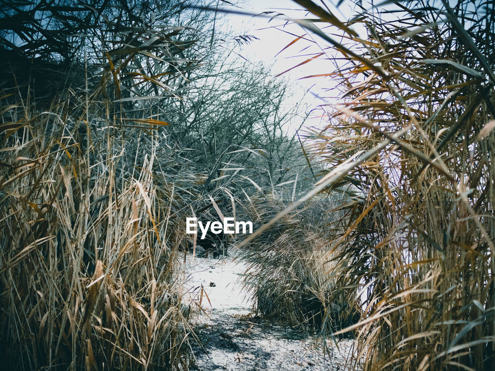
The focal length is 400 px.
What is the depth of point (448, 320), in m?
1.150
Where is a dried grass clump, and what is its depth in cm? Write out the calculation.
Pixel: (297, 266)
Opposite edges: (279, 198), (313, 330)
Span in the image = sqrt((313 - 279)^2 + (330 - 198)^2) = 136 px
True span ≈ 125.0 cm
Depth = focal length * true span / span in the image = 400 * 125.0 / 136 = 367.6 cm
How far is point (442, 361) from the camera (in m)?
1.171
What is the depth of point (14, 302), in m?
1.231
